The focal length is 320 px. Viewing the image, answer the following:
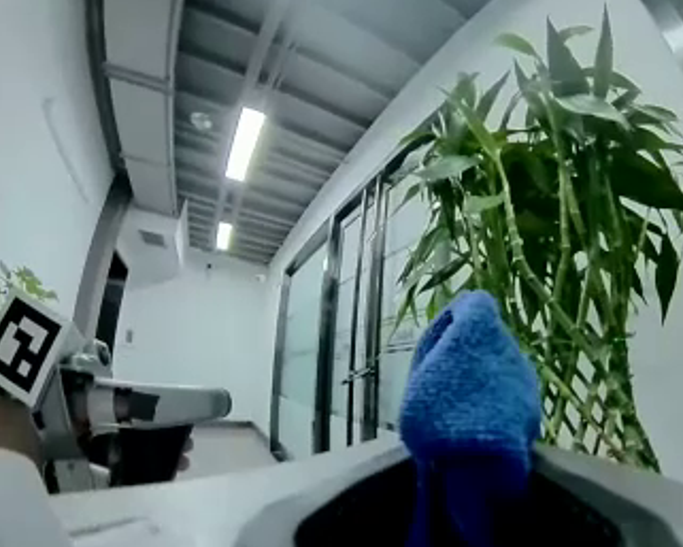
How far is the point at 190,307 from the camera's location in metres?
5.64

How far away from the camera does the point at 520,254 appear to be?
41.8 centimetres

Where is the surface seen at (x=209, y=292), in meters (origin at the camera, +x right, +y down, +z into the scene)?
(-2.283, 0.313, 5.823)

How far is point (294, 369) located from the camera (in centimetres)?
392.3

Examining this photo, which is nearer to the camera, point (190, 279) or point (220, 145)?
point (220, 145)

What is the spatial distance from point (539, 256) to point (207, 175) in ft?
14.66

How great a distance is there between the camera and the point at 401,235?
2.03 metres

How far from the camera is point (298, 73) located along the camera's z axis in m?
2.61

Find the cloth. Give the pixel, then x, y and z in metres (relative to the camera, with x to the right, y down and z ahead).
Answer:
(458,518), at (0.025, 0.063, 0.067)

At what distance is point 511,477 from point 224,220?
18.807 ft

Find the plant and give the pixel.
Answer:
[562,233]

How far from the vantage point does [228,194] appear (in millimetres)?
4632

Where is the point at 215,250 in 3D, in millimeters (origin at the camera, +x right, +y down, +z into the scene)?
(-2246, -412, 6036)

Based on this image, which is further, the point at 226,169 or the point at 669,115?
the point at 226,169

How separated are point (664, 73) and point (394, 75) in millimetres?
2180

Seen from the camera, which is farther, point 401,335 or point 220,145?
point 220,145

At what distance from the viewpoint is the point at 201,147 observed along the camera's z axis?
12.286 ft

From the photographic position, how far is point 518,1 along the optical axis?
4.327 feet

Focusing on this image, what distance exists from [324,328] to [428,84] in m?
2.15
